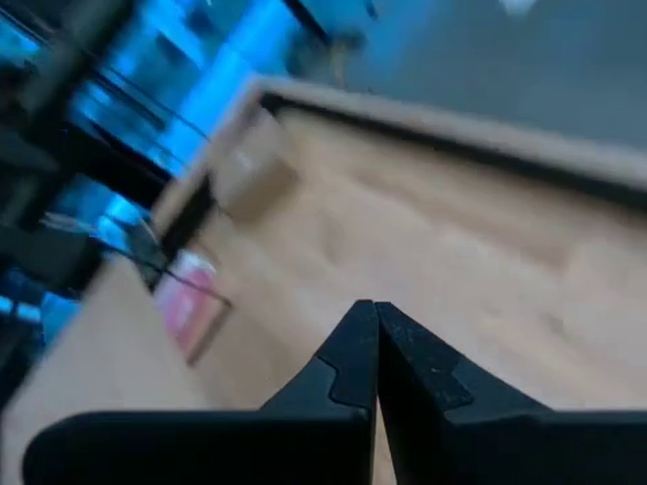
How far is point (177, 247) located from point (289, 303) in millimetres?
282

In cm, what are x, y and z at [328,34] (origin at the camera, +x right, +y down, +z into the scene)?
(2.9, -120.0, 251.1)

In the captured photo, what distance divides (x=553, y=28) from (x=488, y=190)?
55.82 inches

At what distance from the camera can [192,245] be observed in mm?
671

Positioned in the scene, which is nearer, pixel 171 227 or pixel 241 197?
pixel 241 197

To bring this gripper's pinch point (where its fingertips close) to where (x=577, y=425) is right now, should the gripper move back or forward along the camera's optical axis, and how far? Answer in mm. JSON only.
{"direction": "back", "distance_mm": 75}

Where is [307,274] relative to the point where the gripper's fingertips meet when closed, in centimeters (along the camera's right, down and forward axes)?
(-2.9, 1.5, 36.0)

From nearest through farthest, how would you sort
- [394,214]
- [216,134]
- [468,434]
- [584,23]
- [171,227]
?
[468,434]
[394,214]
[171,227]
[216,134]
[584,23]

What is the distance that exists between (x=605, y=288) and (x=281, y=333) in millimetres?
294

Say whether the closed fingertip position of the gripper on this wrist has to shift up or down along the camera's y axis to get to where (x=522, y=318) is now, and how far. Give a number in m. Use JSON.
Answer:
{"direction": "down", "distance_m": 0.034}

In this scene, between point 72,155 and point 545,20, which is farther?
point 545,20

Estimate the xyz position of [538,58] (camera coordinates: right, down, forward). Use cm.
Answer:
(71.5, -61.2, 142.8)

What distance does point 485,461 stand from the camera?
0.04 meters

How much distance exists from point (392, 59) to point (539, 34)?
2.218ft

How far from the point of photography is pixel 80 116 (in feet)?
2.96

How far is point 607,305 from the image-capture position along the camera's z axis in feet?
0.89

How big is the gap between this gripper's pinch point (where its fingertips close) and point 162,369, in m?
0.23

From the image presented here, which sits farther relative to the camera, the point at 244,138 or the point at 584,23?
the point at 584,23

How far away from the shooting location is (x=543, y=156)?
1.095 feet

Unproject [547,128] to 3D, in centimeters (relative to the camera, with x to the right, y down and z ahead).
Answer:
(66.5, -33.7, 127.2)

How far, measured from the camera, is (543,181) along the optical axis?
13.37 inches

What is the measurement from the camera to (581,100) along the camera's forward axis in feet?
4.09

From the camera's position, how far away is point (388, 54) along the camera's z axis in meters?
2.03

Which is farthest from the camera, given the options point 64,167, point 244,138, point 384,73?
point 384,73

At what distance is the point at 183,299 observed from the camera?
0.57 metres

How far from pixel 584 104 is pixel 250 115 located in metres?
1.03

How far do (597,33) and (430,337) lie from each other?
163.2cm
